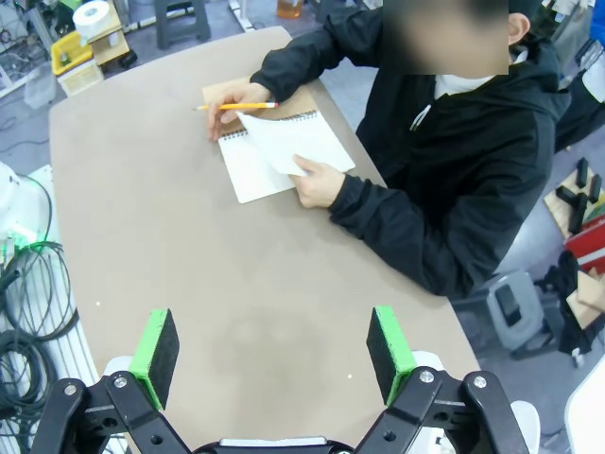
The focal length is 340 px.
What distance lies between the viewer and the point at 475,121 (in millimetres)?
478

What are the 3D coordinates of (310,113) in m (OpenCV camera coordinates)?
(0.015, -0.239, 0.650)

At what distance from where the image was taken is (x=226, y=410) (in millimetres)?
466

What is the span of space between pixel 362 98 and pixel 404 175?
51.23 inches

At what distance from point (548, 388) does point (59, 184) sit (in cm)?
224.1

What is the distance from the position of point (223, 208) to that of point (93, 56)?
1.66 metres

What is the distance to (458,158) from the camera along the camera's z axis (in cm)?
52.0

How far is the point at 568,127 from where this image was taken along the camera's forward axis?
129.8cm

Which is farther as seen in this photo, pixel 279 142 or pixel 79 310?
pixel 279 142

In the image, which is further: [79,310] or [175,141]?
[175,141]

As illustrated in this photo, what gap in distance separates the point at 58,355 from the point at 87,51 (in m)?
1.75

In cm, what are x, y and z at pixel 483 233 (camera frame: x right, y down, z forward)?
(27.5, -0.3, 47.4)

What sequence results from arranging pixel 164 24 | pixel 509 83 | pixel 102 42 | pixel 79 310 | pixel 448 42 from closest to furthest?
pixel 448 42 → pixel 509 83 → pixel 79 310 → pixel 102 42 → pixel 164 24

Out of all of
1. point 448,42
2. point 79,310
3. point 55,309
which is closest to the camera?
point 448,42

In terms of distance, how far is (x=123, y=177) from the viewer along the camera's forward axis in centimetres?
56.7

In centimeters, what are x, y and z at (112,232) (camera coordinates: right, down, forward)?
(-33.1, -0.5, 53.3)

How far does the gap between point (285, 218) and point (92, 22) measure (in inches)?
65.51

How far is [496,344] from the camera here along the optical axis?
1.09 meters

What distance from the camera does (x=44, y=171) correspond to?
67.9 cm

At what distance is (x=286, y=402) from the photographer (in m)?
0.48

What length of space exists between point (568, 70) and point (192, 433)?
3782mm

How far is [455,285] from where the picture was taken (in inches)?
20.15

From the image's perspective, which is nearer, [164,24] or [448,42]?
[448,42]
